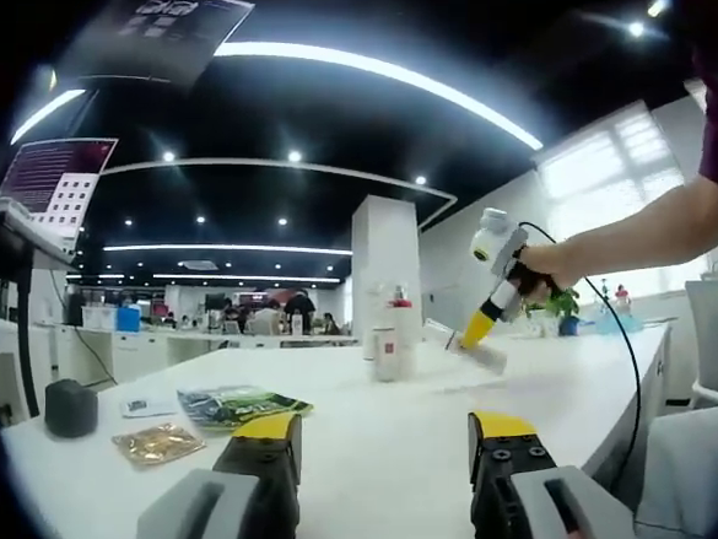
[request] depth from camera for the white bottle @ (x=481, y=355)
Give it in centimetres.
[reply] 29.0 cm
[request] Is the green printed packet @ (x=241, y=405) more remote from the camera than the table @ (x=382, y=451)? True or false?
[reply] true
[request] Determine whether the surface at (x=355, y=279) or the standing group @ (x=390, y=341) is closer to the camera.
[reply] the standing group @ (x=390, y=341)
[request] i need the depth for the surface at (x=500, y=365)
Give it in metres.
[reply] 0.279 m
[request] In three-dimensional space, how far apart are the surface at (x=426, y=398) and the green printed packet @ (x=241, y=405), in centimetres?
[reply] 20.0 cm
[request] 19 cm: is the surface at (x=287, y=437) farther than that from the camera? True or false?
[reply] false
